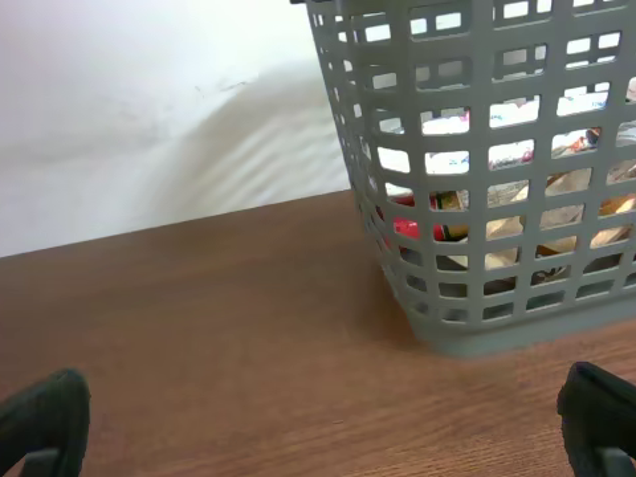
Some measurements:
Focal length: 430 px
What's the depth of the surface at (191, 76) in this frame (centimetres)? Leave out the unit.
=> 54.0
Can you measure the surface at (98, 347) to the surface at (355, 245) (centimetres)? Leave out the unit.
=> 27.4
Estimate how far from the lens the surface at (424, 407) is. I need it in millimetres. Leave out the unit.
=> 288
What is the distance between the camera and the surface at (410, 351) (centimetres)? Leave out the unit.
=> 33.4
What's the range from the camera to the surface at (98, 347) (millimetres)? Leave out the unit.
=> 410
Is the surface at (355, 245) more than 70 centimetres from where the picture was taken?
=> No.
